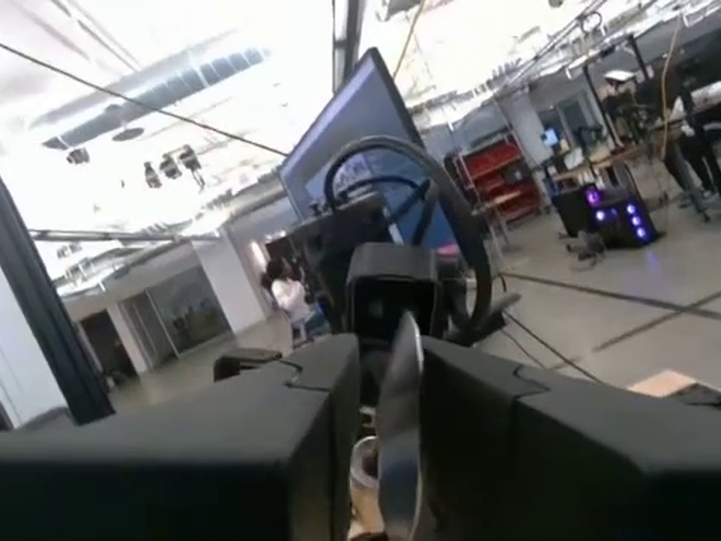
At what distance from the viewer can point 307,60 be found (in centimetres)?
409.5

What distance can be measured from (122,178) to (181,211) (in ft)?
2.170

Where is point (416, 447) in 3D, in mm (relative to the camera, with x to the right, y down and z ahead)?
(10, 33, 91)

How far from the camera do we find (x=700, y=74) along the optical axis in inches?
165.69

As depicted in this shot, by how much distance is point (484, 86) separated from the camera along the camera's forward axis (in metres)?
5.220

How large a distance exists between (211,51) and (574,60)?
367.9 centimetres

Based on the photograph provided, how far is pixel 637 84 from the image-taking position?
15.125 ft

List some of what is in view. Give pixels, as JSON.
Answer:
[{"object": "metal blade", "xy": [400, 398]}]

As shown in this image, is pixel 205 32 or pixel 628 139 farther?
pixel 628 139

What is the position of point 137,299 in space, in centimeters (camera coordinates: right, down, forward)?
(-227.4, 29.8, 486.6)

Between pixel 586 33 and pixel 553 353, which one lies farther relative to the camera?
pixel 586 33

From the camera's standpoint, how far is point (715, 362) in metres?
2.402

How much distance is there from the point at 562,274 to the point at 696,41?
2.197 m

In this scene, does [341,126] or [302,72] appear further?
[302,72]

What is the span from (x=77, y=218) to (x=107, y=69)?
162.0cm

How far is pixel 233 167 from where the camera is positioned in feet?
16.353

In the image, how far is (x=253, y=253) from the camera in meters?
5.031

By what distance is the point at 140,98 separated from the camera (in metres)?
3.741
